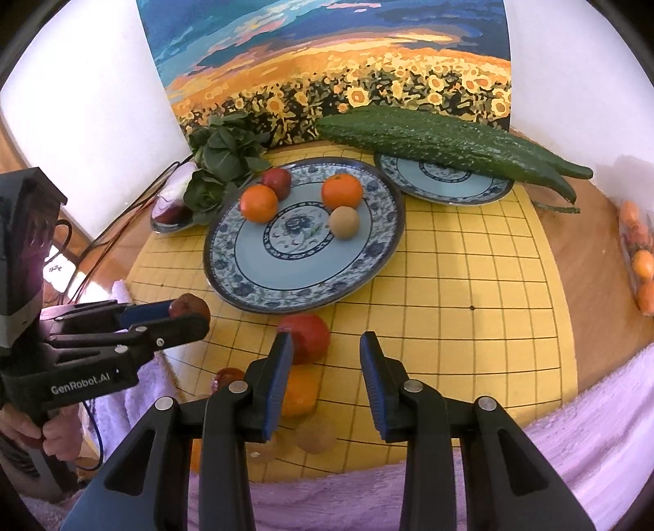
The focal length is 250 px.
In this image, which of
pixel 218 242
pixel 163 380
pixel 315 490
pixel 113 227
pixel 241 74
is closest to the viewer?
pixel 315 490

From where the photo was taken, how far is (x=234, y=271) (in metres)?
0.20

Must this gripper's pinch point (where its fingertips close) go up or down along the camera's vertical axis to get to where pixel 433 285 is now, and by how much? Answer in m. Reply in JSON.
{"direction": "up", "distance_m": 0.028}

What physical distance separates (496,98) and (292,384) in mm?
391

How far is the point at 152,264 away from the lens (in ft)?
0.82

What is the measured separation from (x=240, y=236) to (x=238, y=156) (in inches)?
4.32

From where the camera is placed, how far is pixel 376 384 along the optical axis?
0.08 m

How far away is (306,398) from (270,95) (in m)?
0.34

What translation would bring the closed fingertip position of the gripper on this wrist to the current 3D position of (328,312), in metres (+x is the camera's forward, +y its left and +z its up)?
(0.041, 0.001, 0.010)

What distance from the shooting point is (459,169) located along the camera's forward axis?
0.22 m

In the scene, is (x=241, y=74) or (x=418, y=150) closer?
(x=418, y=150)

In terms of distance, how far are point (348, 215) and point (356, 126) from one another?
10.6 cm

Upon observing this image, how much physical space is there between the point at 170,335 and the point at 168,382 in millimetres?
69

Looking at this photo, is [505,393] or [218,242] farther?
[218,242]

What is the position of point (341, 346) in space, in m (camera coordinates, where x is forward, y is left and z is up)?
(0.155, -0.009, -0.047)

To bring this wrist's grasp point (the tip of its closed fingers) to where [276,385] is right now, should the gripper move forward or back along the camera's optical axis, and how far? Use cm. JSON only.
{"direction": "back", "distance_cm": 4.7}

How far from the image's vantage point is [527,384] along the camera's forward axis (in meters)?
0.11

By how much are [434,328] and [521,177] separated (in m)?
0.16

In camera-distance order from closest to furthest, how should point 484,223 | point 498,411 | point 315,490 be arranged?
1. point 498,411
2. point 315,490
3. point 484,223

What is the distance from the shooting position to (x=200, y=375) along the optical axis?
16.3 centimetres

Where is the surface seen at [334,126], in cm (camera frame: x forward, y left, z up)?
(22.3, -0.7, 15.0)

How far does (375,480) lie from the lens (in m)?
0.10

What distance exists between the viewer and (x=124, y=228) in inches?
13.48

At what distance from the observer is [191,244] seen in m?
0.25

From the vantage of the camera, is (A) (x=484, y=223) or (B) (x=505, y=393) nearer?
(B) (x=505, y=393)

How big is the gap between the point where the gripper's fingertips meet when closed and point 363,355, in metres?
0.03

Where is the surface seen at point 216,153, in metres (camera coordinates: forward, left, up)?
(0.237, 0.124, 0.134)
